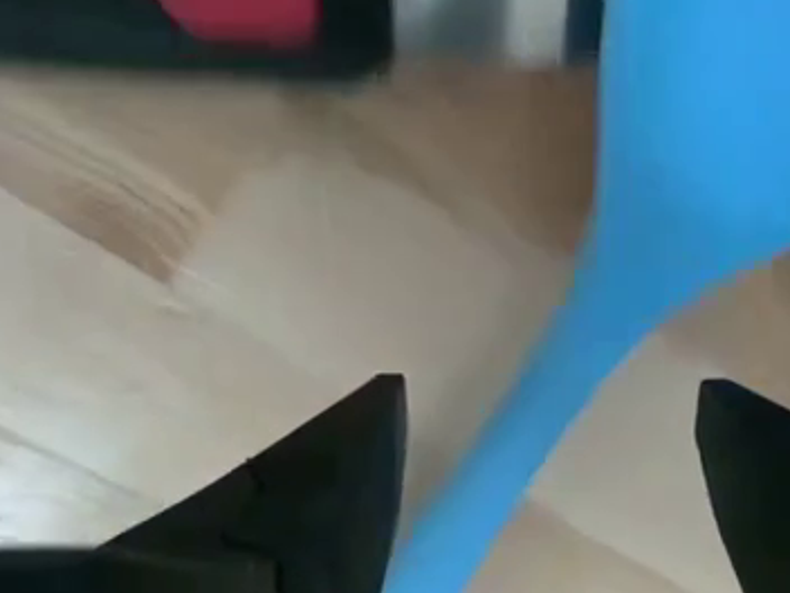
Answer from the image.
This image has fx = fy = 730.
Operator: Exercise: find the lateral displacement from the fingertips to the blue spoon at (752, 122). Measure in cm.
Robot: 2.4 cm to the right
